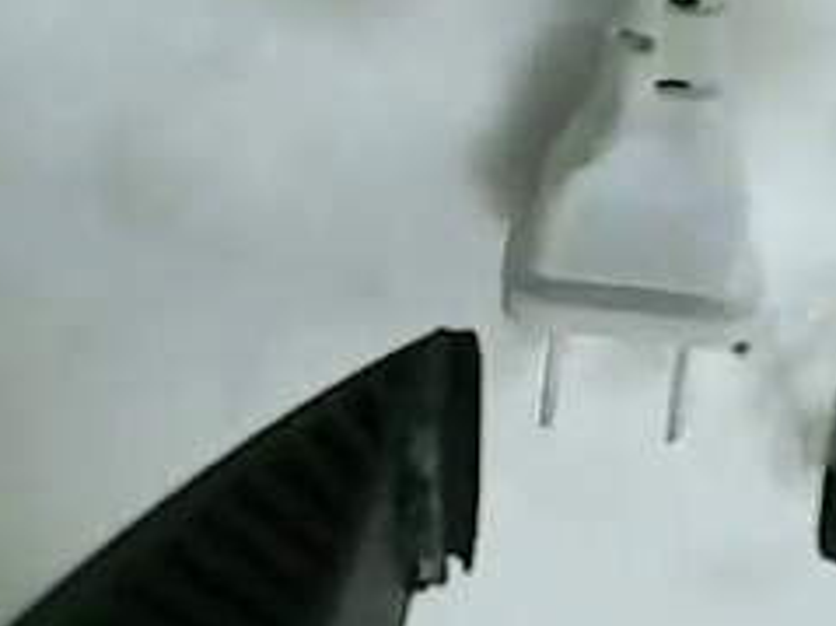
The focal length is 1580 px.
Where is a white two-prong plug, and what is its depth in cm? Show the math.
Location: (631, 246)
Edges: (540, 178), (743, 178)
Span in the image = 743 - 540 = 203 px
Real span ~ 1.9 cm
Distance from the camera = focal length * real span / span in the image = 1580 * 1.9 / 203 = 14.8 cm
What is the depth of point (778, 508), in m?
0.168
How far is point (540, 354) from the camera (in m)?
0.161
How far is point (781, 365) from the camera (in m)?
0.160
